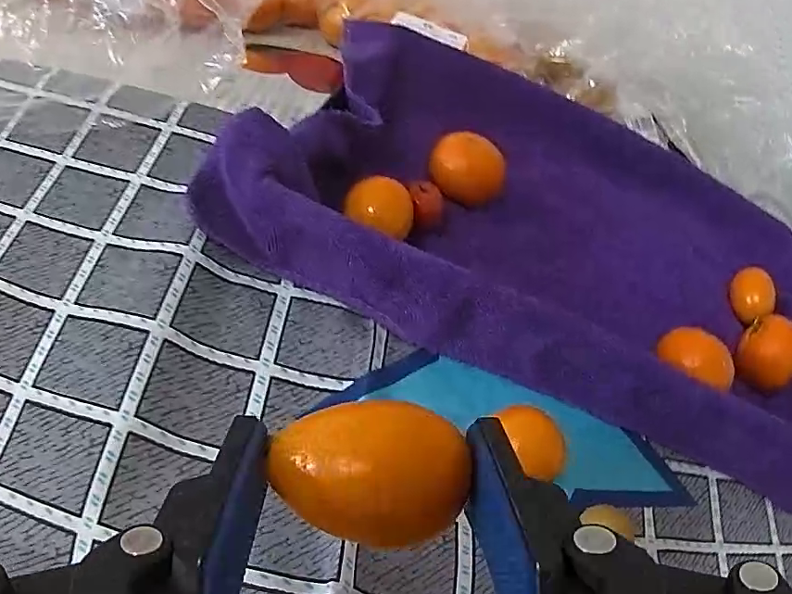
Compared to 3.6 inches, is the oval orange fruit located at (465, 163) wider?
no
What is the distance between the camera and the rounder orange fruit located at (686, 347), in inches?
8.8
